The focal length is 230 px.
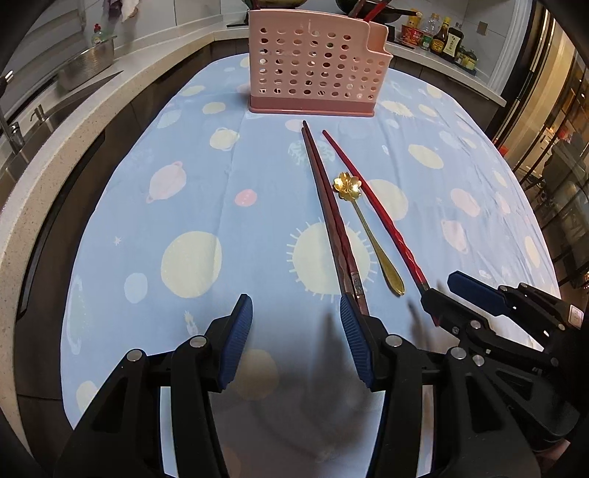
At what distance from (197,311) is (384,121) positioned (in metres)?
0.335

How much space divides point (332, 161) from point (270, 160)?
6.4 cm

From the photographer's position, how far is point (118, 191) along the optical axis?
18.7 centimetres

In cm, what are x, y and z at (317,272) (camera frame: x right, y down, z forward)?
(1.7, 2.5, 16.3)

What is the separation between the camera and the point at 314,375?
0.415 feet

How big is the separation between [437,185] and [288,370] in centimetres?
24.8

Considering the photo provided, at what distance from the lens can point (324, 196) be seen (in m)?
0.195

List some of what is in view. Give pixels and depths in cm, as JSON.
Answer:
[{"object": "flower-shaped bowl", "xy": [348, 187], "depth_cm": 19.9}]

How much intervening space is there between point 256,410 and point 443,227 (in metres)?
0.228

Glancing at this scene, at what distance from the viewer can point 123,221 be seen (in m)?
0.170

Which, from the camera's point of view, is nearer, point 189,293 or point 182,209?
point 189,293

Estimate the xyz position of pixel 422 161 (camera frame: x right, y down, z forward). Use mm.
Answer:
(163, -99, 246)

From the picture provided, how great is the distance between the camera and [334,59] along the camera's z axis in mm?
204

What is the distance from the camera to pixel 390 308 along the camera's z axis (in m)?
0.153

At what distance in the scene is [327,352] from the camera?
135 mm

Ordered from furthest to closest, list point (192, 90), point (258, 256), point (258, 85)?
point (192, 90) > point (258, 85) > point (258, 256)

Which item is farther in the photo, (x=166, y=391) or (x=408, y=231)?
(x=408, y=231)

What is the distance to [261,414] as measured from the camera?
110 millimetres
